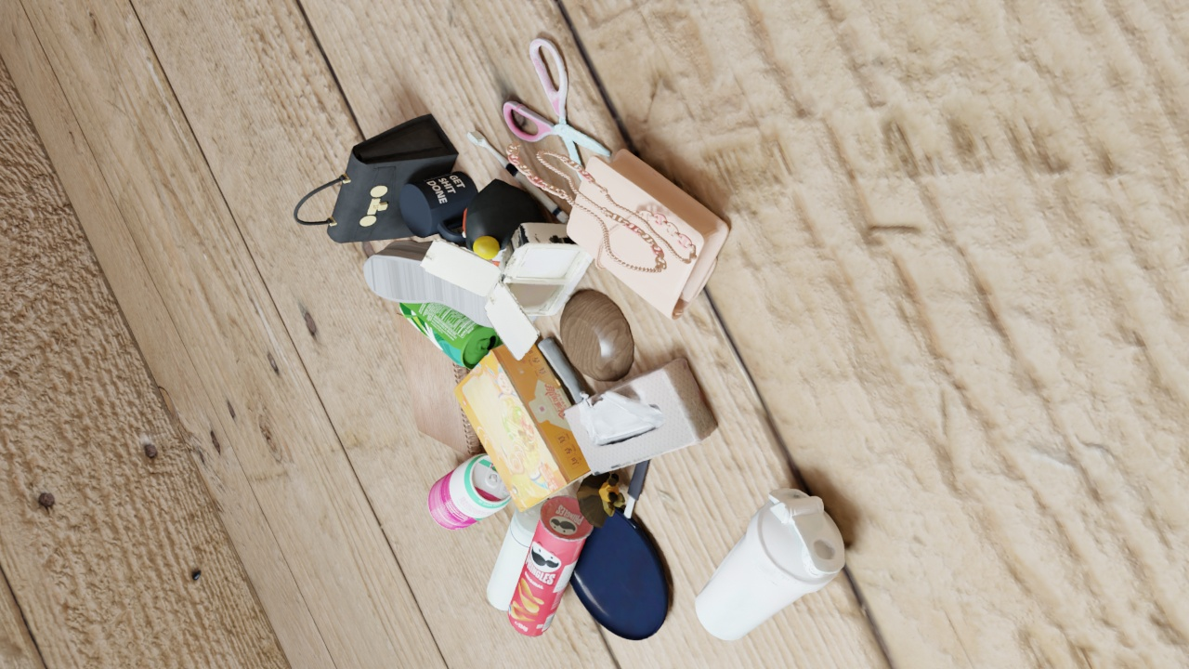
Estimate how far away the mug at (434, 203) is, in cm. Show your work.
Opposite edges: (400, 192), (478, 192)
True span ~ 10.2 cm
Apparent span = 478 - 400 = 78 px
Focal length ~ 850 px
Depth = focal length * true span / apparent span = 850 * 10.2 / 78 = 111.2 cm
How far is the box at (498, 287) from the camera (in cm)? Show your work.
Opposite edges: (431, 241), (536, 341)
True span ~ 16.1 cm
Apparent span = sqrt((536 - 431)**2 + (341 - 241)**2) = 145 px
Depth = focal length * true span / apparent span = 850 * 16.1 / 145 = 94.4 cm
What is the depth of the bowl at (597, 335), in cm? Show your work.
Opposite edges: (596, 289), (596, 380)
True span ~ 10.8 cm
Apparent span = 380 - 289 = 91 px
Depth = focal length * true span / apparent span = 850 * 10.8 / 91 = 100.9 cm
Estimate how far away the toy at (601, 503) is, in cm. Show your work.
Opposite edges: (601, 474), (601, 526)
True span ~ 6.5 cm
Apparent span = 526 - 474 = 52 px
Depth = focal length * true span / apparent span = 850 * 6.5 / 52 = 106.2 cm
